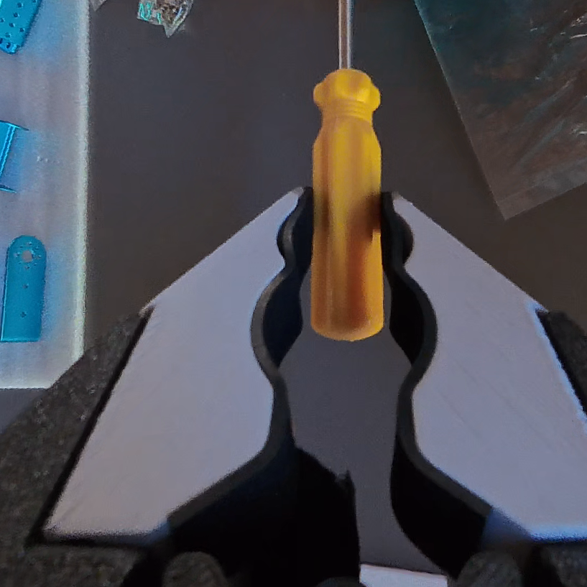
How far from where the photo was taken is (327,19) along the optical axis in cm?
28.6

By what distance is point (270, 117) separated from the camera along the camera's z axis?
0.993ft

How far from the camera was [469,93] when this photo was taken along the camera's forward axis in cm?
24.7

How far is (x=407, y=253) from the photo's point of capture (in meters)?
0.112

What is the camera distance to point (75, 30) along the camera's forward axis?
0.378 meters

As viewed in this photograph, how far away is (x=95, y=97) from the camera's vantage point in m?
0.371

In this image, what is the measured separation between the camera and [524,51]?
9.24 inches

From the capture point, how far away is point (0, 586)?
0.064 meters

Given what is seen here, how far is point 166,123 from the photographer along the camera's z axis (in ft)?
1.115
